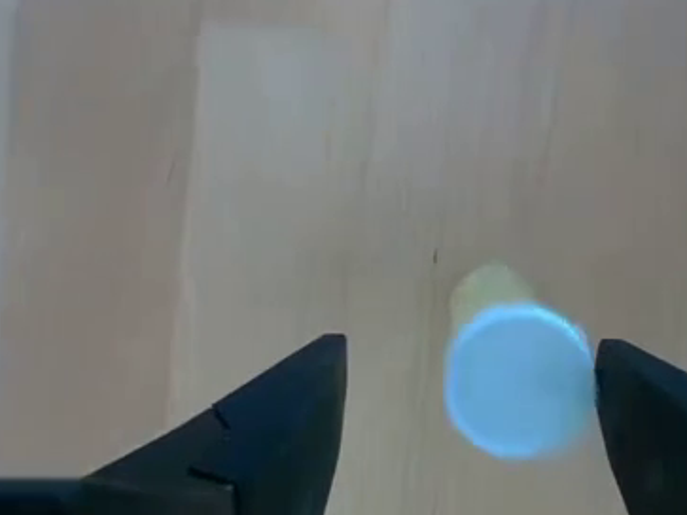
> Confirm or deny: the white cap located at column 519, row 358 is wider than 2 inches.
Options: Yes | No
No
